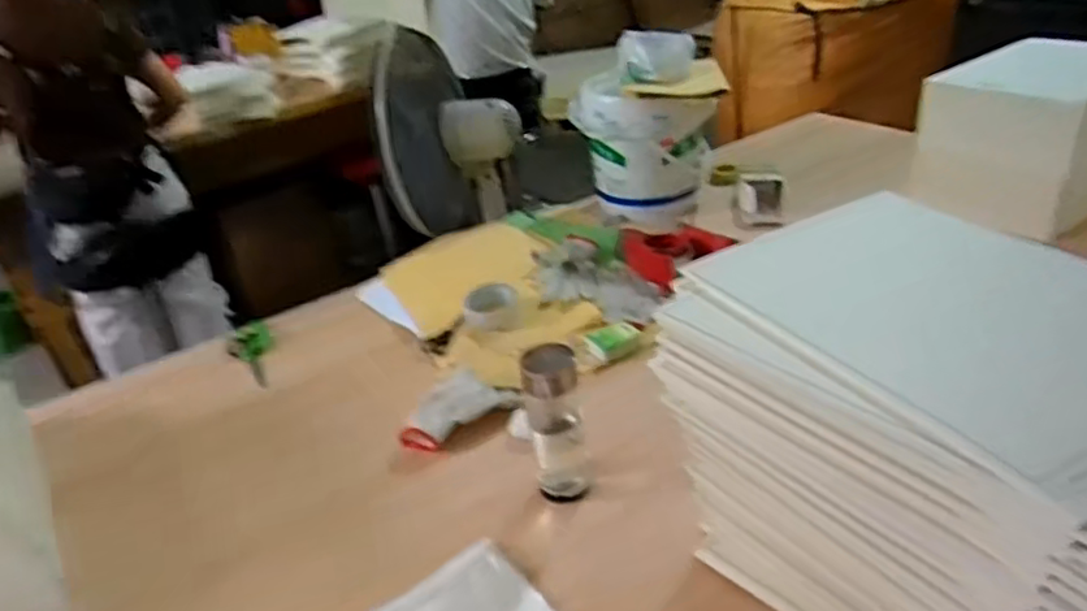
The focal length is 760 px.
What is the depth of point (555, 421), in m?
0.831
